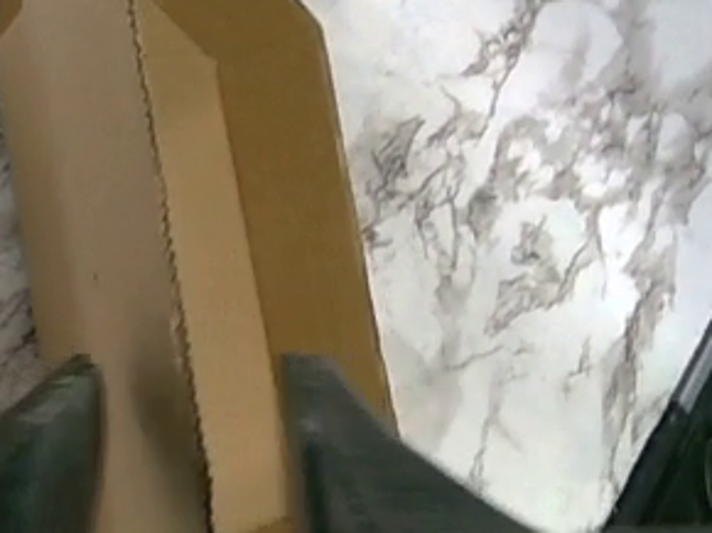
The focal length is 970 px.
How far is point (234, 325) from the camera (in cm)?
34.9
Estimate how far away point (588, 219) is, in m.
0.491
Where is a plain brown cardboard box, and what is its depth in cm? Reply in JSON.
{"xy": [219, 111], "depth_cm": 35.9}
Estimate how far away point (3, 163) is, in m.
0.314
